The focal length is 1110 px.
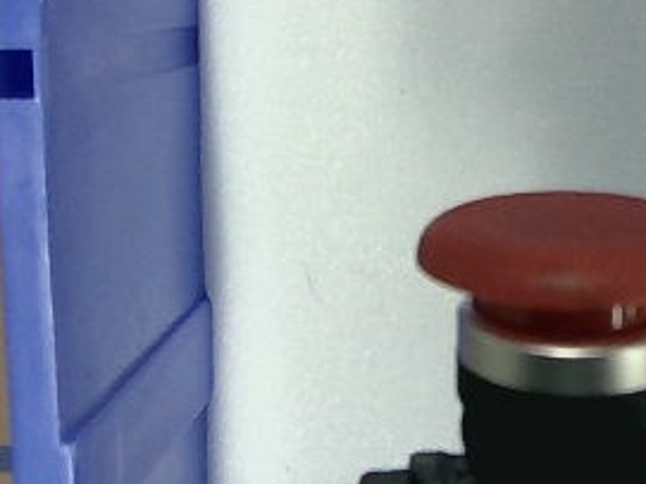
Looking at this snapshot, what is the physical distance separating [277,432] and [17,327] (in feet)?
0.43

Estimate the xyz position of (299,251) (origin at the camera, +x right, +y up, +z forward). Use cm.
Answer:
(-0.7, -0.3, 34.5)

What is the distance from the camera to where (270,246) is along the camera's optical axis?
0.35 meters

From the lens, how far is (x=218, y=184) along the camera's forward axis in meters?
0.34

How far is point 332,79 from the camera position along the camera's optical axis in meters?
0.33

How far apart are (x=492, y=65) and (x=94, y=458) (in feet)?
0.50

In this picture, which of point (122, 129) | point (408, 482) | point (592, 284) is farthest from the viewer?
point (122, 129)

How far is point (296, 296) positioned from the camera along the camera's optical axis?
34.9cm

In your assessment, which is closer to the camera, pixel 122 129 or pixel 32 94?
pixel 32 94

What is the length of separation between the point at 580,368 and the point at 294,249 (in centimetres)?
21.9

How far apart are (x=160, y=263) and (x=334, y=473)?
9.6 centimetres

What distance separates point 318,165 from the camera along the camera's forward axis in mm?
338

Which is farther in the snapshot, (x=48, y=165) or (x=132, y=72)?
(x=132, y=72)

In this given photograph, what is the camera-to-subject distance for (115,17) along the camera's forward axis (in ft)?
0.89

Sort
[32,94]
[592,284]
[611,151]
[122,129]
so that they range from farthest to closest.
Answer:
[611,151]
[122,129]
[32,94]
[592,284]

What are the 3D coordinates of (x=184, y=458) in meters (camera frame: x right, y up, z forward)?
(-0.039, -0.063, 0.339)

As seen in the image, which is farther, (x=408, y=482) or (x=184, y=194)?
(x=184, y=194)

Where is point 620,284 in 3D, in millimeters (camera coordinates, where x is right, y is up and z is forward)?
(35, -5, 128)

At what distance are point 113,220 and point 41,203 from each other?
0.04 metres

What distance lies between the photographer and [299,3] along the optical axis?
0.33 metres

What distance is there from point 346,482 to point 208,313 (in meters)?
0.07

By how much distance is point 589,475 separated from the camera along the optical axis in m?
0.13

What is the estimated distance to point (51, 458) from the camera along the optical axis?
0.831 feet
